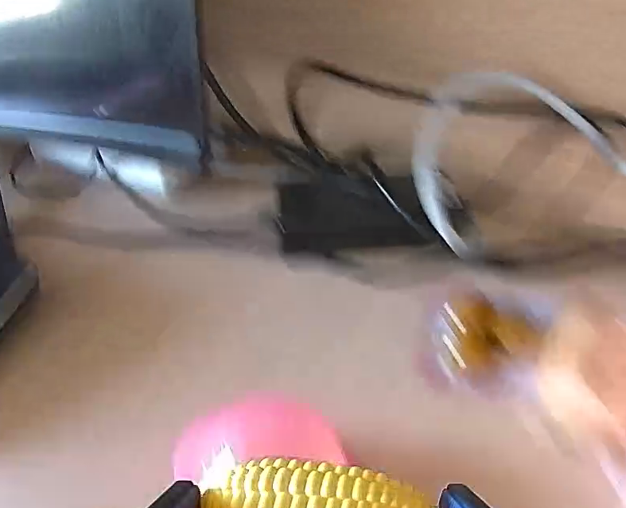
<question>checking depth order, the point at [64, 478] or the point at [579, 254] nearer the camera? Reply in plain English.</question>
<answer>The point at [64, 478] is closer.</answer>
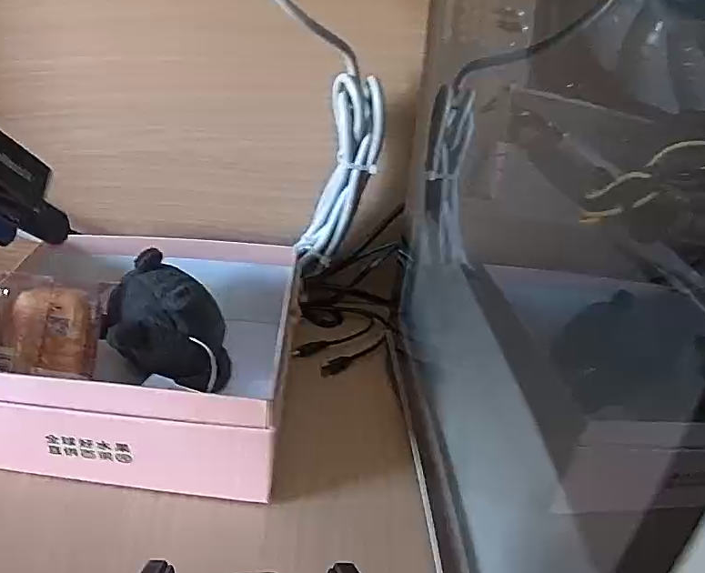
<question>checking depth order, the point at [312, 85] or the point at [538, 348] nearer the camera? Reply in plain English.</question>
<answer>The point at [538, 348] is closer.</answer>
